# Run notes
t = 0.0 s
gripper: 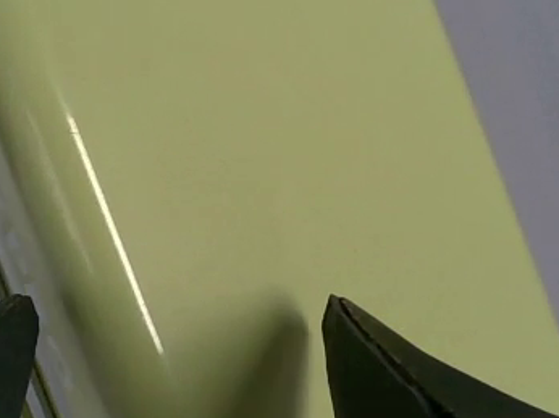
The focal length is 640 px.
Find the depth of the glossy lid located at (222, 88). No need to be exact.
163 mm
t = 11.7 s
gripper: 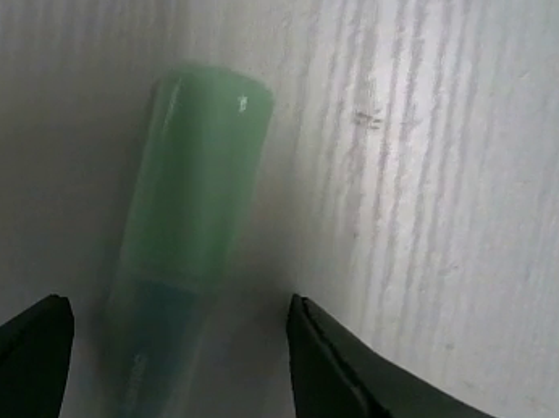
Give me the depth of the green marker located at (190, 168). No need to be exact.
126 mm
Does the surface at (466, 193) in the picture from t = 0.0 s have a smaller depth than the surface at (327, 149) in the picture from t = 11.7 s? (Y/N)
N
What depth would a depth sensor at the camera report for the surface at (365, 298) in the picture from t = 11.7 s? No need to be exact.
150 mm
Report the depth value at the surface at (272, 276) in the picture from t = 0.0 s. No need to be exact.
159 mm
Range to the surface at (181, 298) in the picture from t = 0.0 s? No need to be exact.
146 mm
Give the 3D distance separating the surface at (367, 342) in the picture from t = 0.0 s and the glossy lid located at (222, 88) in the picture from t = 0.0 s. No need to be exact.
79 mm
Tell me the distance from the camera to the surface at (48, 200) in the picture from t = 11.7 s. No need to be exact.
141 mm
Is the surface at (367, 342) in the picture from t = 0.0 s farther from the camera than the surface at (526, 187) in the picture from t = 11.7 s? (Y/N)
N
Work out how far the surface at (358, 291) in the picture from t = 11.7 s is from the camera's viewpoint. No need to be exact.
150 mm
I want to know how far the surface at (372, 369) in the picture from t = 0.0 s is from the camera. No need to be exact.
110 mm
